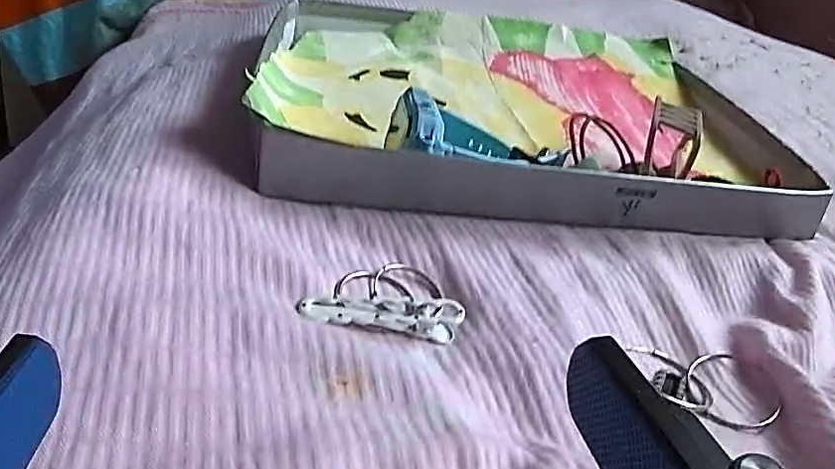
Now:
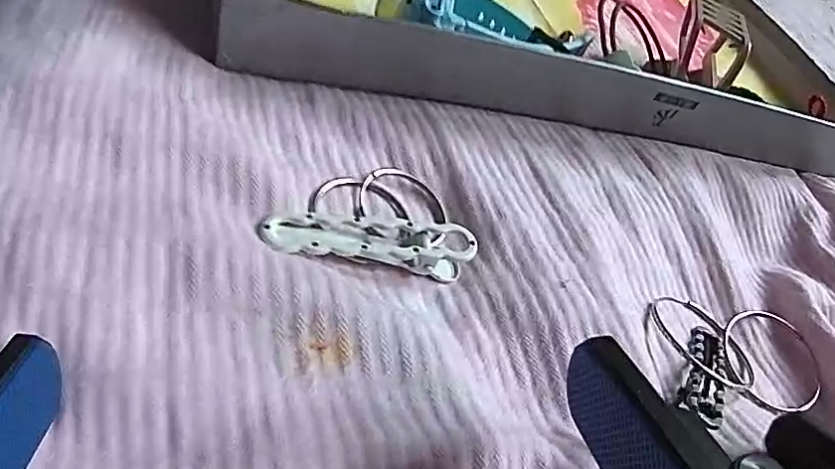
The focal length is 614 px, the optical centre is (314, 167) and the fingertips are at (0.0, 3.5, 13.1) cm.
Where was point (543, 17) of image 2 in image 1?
[528, 138]
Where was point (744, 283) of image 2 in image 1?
[706, 333]
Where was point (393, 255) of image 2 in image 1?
[399, 322]
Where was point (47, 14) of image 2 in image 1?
[121, 152]
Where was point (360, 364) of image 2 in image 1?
[374, 394]
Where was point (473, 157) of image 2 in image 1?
[464, 253]
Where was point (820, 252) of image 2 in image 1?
[782, 301]
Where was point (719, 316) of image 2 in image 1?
[682, 360]
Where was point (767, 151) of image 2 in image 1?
[731, 225]
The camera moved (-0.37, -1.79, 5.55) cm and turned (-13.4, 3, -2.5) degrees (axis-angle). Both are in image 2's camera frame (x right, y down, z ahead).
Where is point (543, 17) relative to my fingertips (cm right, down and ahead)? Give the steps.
Same point in image 1: (528, 138)
Lens distortion: too large to triangulate
Depth ≈ 30.0 cm
Right of the camera ≈ 12.0 cm
Down from the camera ≈ -7.9 cm
From the fingertips = (right, down, depth) - fingertips = (12.0, -7.9, 30.0) - (0.0, 3.5, 13.1) = (12.0, -11.4, 16.9) cm
If I closed now, would that point be between the fingertips? no
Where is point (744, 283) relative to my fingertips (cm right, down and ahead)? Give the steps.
Same point in image 1: (706, 333)
Lens distortion: too large to triangulate
Depth ≈ 18.3 cm
Right of the camera ≈ 15.9 cm
Down from the camera ≈ 4.3 cm
From the fingertips = (right, down, depth) - fingertips = (15.9, 4.3, 18.3) - (0.0, 3.5, 13.1) = (15.9, 0.8, 5.2) cm
If I closed now, would that point be between the fingertips? no
